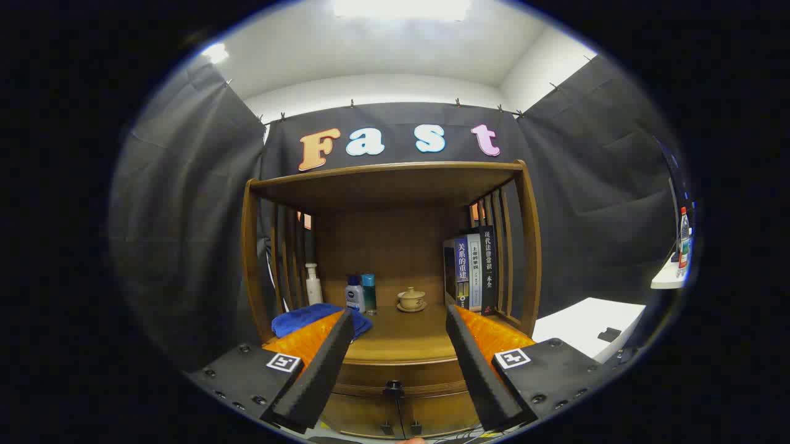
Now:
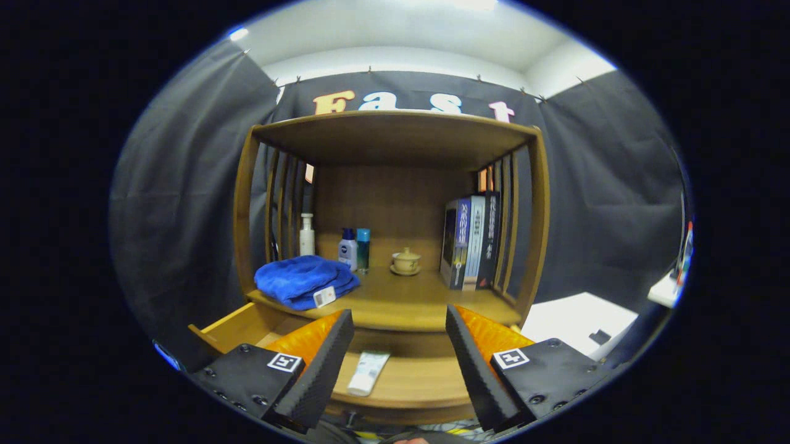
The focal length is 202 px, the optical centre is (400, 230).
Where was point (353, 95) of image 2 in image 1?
[339, 133]
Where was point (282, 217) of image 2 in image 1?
[288, 269]
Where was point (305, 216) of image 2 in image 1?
[309, 266]
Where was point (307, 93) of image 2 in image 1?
[293, 132]
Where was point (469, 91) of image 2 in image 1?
[450, 118]
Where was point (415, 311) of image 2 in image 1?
[428, 346]
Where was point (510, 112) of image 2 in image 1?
[491, 134]
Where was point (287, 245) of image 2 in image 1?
[296, 294]
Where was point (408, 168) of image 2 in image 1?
[401, 209]
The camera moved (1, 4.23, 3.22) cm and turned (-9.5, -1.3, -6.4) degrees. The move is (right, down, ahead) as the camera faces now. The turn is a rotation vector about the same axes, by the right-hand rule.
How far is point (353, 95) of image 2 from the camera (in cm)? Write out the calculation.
In image 1: (339, 133)
Lens distortion: too large to triangulate
Estimated depth ≈ 101.0 cm
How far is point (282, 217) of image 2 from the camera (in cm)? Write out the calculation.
In image 1: (288, 269)
Lens distortion: too large to triangulate
Estimated depth ≈ 46.1 cm
